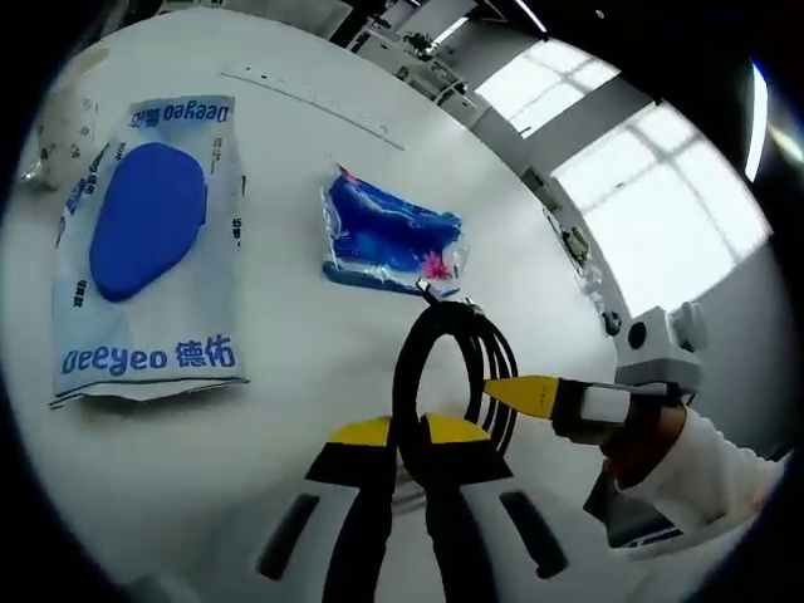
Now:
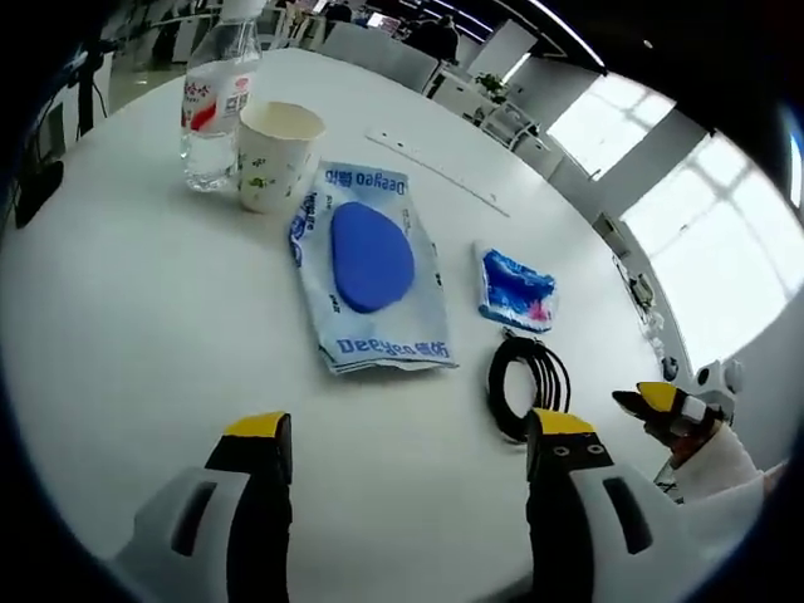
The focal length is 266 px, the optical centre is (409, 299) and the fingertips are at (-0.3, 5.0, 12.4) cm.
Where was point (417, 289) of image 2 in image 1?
[200, 250]
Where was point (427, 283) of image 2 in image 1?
[218, 237]
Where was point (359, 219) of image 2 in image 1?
[145, 163]
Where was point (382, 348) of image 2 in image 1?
[109, 362]
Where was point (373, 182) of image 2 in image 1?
[184, 113]
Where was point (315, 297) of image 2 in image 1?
[60, 287]
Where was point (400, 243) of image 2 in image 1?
[190, 184]
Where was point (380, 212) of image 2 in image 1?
[179, 149]
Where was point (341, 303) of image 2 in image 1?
[89, 291]
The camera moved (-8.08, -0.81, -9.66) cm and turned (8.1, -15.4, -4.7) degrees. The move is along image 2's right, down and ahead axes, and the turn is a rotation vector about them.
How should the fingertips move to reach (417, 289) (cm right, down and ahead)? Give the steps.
Same point in image 1: (200, 250)
Lens distortion: too large to triangulate
Depth by eye ≈ 22.7 cm
Right of the camera = (x − centre x) × depth / focal length = (417 − 409) × 22.7 / 266 = 0.7 cm
Down from the camera = (y − centre y) × depth / focal length = (289 − 299) × 22.7 / 266 = -0.9 cm
From the fingertips = (right, down, depth) − fingertips = (0.7, -0.9, 22.7) − (-0.3, 5.0, 12.4) = (1.0, -5.9, 10.3) cm
Would closing now pinch that exact spot? no
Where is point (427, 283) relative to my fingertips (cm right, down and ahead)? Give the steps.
Same point in image 1: (218, 237)
Lens distortion: too large to triangulate
Depth by eye ≈ 23.3 cm
Right of the camera = (x − centre x) × depth / focal length = (427 − 409) × 23.3 / 266 = 1.6 cm
Down from the camera = (y − centre y) × depth / focal length = (283 − 299) × 23.3 / 266 = -1.4 cm
From the fingertips = (right, down, depth) − fingertips = (1.6, -1.4, 23.3) − (-0.3, 5.0, 12.4) = (1.9, -6.4, 10.9) cm
Would closing now pinch that exact spot? no
